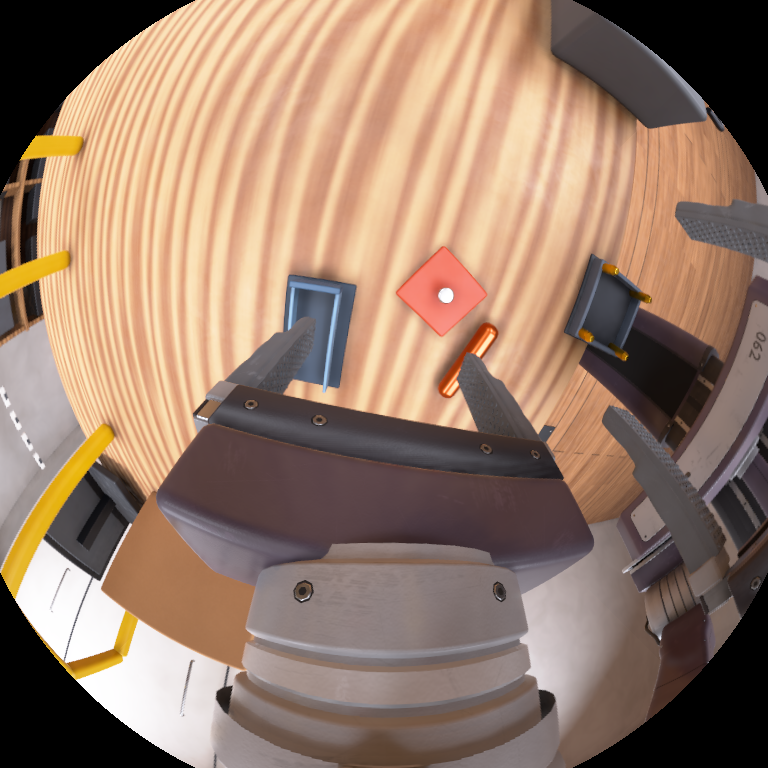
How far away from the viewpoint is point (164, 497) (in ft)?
0.12

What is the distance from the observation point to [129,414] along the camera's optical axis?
0.46m

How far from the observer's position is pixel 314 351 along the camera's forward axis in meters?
0.36

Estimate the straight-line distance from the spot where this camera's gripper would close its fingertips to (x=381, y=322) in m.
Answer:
0.17

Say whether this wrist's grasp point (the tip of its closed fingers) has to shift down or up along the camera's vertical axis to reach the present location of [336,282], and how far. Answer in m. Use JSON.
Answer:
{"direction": "up", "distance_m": 0.106}

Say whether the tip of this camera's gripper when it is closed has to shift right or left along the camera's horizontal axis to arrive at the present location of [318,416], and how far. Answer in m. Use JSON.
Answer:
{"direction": "left", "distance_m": 0.022}

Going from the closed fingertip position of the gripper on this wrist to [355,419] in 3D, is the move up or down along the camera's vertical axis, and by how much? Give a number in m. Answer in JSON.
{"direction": "down", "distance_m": 0.035}

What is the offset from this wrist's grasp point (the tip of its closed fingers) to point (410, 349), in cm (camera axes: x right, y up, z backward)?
(3.3, 2.4, -17.9)

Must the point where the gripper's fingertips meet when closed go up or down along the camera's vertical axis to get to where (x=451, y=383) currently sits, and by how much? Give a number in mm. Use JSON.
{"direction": "down", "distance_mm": 24}

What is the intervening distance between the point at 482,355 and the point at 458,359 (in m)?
0.04

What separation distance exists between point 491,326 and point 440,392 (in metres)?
0.12

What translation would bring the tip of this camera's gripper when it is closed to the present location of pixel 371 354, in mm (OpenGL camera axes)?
(-22, 17, -184)

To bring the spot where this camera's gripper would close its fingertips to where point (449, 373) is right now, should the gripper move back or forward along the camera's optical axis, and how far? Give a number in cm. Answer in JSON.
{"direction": "forward", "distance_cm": 17.8}

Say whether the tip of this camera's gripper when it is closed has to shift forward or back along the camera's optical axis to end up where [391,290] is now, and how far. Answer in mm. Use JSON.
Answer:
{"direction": "forward", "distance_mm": 137}

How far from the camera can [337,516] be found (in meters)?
0.04

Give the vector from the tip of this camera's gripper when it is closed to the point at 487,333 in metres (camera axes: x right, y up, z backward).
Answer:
(0.133, 0.042, -0.135)

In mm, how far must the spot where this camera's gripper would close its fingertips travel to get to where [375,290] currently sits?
168

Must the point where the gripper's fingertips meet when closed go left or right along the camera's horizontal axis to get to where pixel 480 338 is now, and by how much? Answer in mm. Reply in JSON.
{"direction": "right", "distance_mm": 125}

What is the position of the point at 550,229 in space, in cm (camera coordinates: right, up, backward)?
(23.2, 21.5, -26.1)
